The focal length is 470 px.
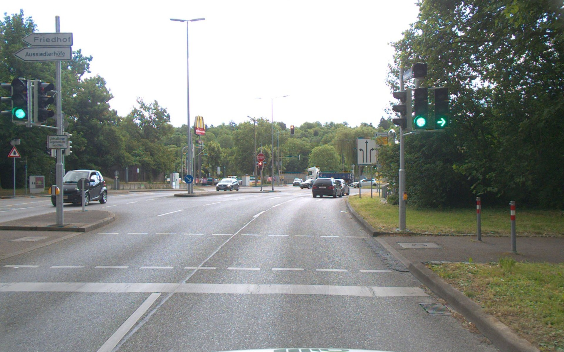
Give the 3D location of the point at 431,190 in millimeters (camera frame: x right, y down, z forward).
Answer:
(5871, 657, 19198)

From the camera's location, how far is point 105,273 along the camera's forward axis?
7161 mm

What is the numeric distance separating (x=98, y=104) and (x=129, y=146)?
21.0 feet

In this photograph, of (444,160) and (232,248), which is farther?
(444,160)

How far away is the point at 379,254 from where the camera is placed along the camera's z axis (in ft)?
30.0

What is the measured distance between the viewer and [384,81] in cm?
2046

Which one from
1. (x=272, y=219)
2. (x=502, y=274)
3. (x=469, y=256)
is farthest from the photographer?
(x=272, y=219)

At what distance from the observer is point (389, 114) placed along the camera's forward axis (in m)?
21.2

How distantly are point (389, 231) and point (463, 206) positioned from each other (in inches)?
391

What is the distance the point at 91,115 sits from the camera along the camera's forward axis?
45.4 m

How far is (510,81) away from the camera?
20.5 m

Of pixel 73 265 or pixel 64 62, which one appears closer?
pixel 73 265

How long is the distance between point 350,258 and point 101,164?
43123mm

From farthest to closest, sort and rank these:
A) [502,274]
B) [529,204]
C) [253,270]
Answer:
[529,204], [253,270], [502,274]

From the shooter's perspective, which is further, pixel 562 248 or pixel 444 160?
pixel 444 160

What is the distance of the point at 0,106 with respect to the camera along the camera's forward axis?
4125 centimetres

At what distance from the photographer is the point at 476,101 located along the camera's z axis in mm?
17190

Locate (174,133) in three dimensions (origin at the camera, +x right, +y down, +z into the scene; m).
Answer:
(-14.03, -4.72, 59.29)

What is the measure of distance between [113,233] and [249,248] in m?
4.15

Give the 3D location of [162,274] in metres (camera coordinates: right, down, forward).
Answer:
(-1.85, 1.44, 7.07)

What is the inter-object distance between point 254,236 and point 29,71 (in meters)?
38.7

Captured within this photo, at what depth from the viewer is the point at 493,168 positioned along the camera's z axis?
19836 mm

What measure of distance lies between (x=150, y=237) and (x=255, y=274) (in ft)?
15.4
